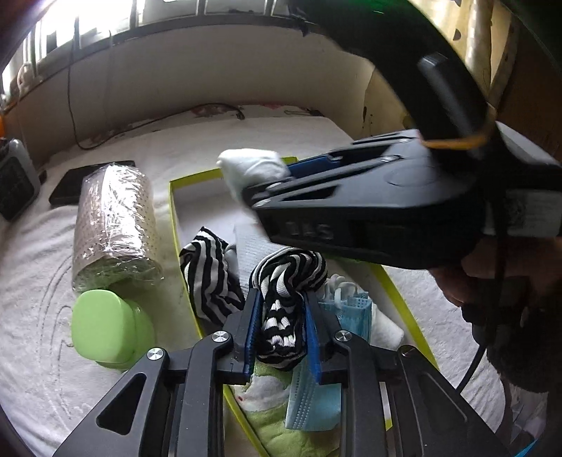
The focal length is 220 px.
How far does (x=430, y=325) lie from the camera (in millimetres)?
180

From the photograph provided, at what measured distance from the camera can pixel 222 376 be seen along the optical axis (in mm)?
65

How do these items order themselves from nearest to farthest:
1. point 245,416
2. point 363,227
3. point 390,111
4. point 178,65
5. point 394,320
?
point 363,227 → point 245,416 → point 394,320 → point 178,65 → point 390,111

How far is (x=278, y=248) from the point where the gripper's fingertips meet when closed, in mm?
29

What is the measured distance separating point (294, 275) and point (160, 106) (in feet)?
1.520

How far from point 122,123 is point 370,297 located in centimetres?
54.6

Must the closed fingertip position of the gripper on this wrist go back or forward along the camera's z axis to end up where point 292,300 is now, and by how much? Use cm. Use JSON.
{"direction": "back", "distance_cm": 2.2}

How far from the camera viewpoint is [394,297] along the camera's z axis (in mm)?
164

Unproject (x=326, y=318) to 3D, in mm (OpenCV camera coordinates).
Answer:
(21, 36, 92)

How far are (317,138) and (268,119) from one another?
0.107 meters

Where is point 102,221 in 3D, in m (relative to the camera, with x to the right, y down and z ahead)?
(-0.130, -0.013, 0.119)

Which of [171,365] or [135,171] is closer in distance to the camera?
[171,365]

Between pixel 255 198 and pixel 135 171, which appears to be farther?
pixel 135 171

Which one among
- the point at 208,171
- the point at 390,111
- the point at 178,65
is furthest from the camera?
the point at 390,111

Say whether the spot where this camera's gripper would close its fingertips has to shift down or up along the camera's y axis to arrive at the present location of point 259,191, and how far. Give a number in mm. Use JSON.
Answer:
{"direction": "up", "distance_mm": 66}

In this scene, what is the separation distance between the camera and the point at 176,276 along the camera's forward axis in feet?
0.580

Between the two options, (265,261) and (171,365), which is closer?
(171,365)

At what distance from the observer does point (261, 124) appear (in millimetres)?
359

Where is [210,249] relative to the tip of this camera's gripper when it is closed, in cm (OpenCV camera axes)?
(-4.7, -2.8, 1.4)

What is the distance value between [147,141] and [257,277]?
33.4cm

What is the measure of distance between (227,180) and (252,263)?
2.56 inches

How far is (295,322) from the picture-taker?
0.336ft

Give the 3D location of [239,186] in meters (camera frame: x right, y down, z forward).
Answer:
(-0.029, -0.038, 0.150)

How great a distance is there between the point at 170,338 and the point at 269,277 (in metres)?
0.106

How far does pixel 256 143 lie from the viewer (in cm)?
31.5

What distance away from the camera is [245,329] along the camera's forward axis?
3.33 inches

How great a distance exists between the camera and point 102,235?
11.4 cm
